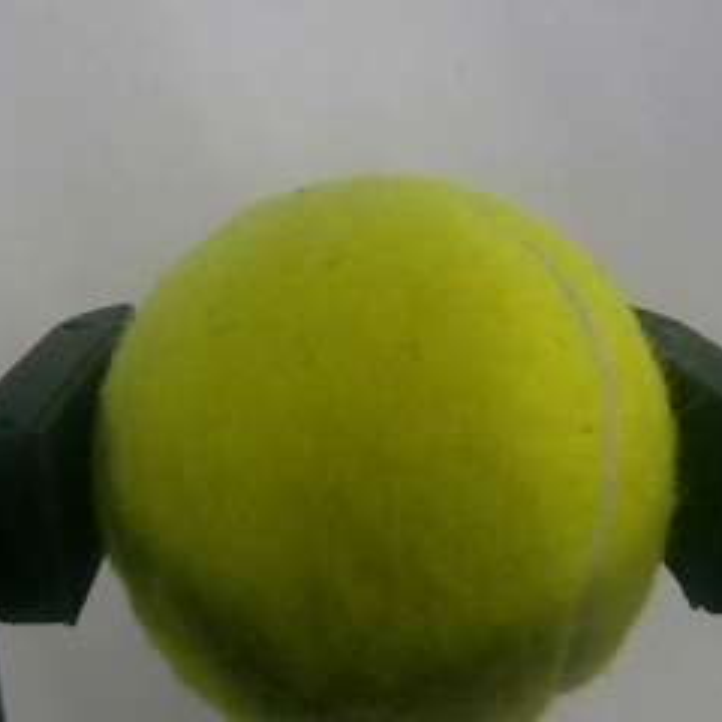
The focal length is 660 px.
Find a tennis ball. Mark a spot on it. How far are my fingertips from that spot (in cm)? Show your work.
Where the fingertips would meet: at (366, 398), depth ≈ 11.2 cm
Tennis ball: at (383, 458), depth ≈ 6.1 cm
Forward = object depth - fingertip depth = 6.1 - 11.2 = -5.1 cm
Right of the fingertips ≈ -0.2 cm
Down from the fingertips ≈ 0.3 cm
Total distance = sqrt(forward^2 + right^2 + down^2) = sqrt((-5.1)^2 + (-0.2)^2 + 0.3^2) = 5.1 cm
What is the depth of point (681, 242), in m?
0.160
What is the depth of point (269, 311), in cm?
6.8
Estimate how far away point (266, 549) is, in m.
0.063
